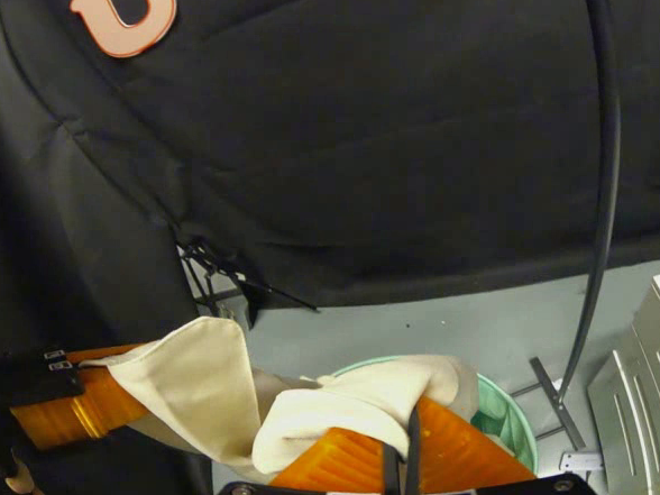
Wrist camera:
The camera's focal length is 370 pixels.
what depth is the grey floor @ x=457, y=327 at around 104.8 centimetres
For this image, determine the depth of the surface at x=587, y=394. around 69.1 centimetres
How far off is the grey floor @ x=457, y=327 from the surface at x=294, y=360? around 54.4 centimetres
